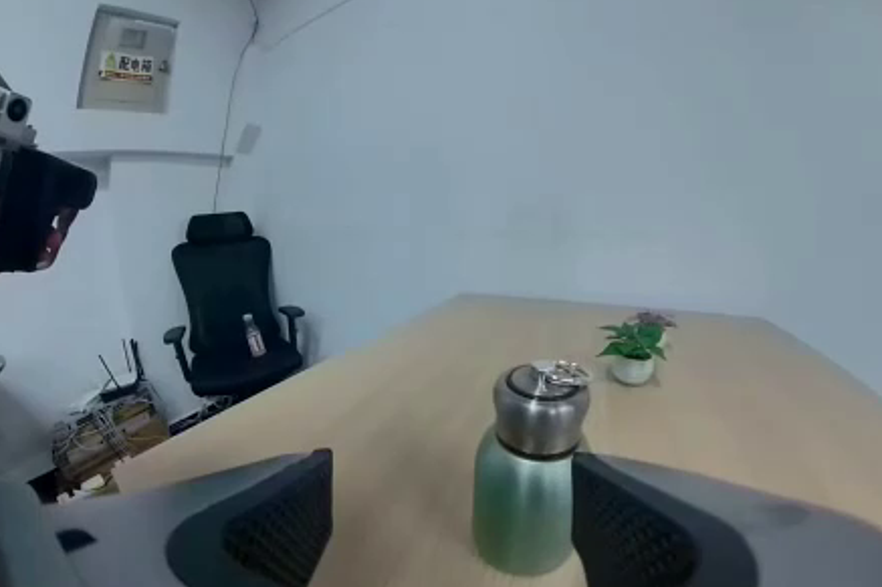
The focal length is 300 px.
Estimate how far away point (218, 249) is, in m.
1.424
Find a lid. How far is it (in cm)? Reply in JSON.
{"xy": [543, 400], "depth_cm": 15.0}
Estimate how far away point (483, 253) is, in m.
1.084
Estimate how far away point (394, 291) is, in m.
1.300
